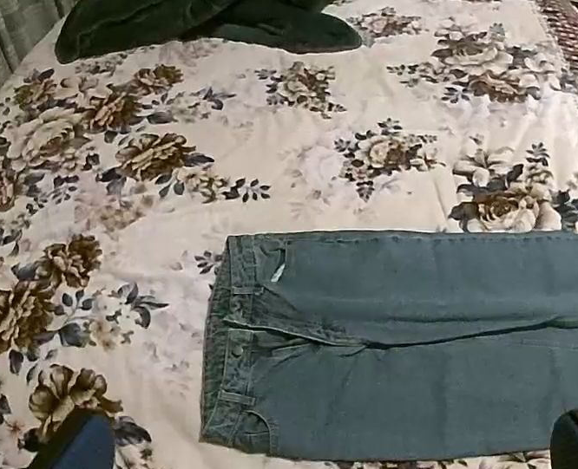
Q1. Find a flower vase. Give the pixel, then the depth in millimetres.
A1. not visible

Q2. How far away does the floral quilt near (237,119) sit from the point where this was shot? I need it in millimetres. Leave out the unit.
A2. 1251

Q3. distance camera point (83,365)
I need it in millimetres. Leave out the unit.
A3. 890

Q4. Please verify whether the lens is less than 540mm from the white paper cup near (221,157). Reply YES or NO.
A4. no white paper cup in view

